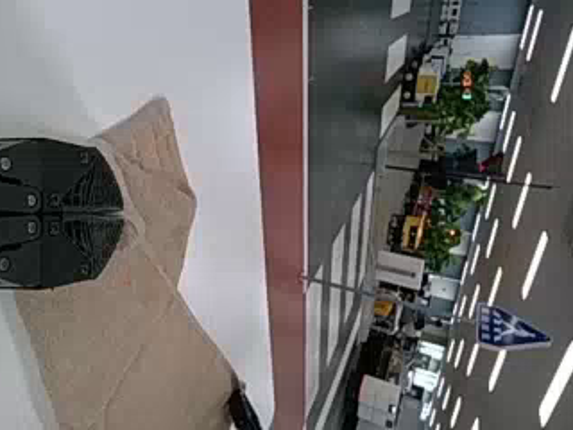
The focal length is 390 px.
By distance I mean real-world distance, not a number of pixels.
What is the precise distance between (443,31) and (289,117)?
511.33 inches

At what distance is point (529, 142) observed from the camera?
8.797m

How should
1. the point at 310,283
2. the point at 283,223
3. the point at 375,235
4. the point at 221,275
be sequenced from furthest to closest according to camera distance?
the point at 375,235, the point at 310,283, the point at 283,223, the point at 221,275

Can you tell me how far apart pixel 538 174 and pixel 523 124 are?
301.3cm

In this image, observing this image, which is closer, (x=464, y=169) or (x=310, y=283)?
(x=310, y=283)

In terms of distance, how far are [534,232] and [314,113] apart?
17.922 feet

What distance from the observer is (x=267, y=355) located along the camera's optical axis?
86.1 centimetres

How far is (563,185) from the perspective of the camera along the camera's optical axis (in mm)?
5960

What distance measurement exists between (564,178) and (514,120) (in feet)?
20.281

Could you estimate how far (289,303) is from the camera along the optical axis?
3.649 meters

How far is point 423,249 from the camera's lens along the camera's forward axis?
10485 mm

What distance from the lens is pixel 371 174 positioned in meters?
6.781

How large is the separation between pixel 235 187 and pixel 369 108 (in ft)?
17.569

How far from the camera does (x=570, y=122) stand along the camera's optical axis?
20.286 feet

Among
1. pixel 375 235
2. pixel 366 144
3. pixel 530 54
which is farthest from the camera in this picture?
pixel 530 54

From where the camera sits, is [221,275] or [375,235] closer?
[221,275]

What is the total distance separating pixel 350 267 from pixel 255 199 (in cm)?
574.1

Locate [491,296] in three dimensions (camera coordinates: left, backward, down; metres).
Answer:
(-4.696, -9.336, 1.881)

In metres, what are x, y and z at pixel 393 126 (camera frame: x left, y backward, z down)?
(-2.053, -7.745, -1.729)

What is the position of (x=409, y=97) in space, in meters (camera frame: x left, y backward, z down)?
(-2.631, -8.623, -2.544)

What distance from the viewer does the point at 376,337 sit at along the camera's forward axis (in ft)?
31.049

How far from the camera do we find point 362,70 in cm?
481.8
